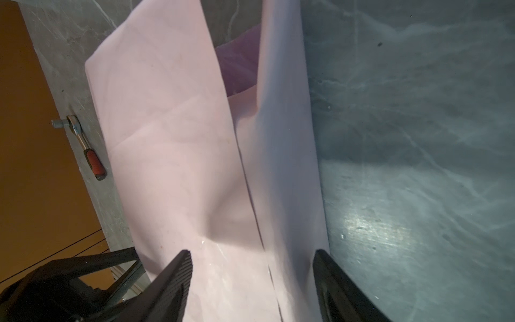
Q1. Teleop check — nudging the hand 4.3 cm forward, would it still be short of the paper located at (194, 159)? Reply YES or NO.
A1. NO

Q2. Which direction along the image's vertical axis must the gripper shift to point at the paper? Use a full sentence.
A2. Aiming the end effector at the paper requires, in the camera image, a move up.

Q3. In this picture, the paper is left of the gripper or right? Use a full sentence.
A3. From the hand's current position, the paper is to the left.

